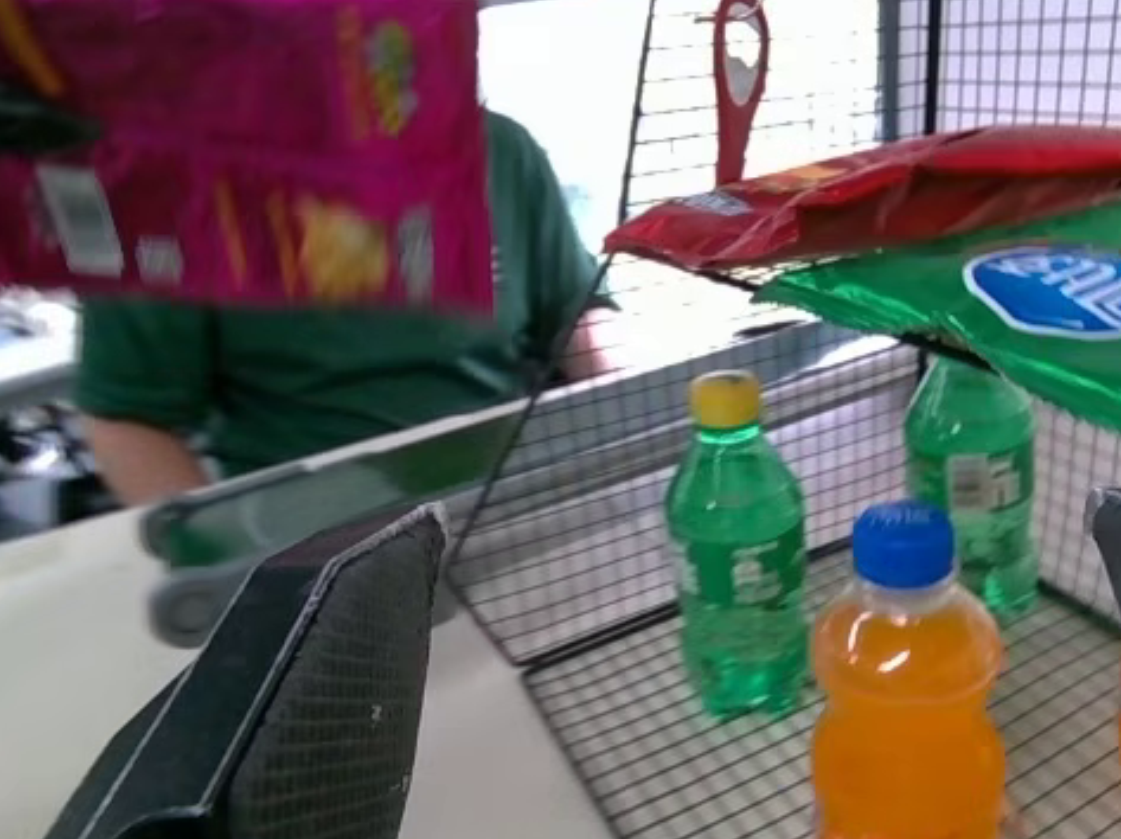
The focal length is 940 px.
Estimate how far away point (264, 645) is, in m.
0.07
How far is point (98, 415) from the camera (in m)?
0.85
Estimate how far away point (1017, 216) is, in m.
0.29
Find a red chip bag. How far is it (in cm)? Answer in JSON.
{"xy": [915, 190], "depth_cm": 26.5}
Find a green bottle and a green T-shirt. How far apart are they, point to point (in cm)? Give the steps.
Green bottle: at (735, 510), depth ≈ 37.9 cm
Green T-shirt: at (278, 385), depth ≈ 87.6 cm
Gap in the image plane ≈ 41.8 cm
Depth gap = 87.6 − 37.9 = 49.7 cm
Total distance = √(gap in the image plane² + depth gap²) = √(41.8² + 49.7²) = 64.9 cm
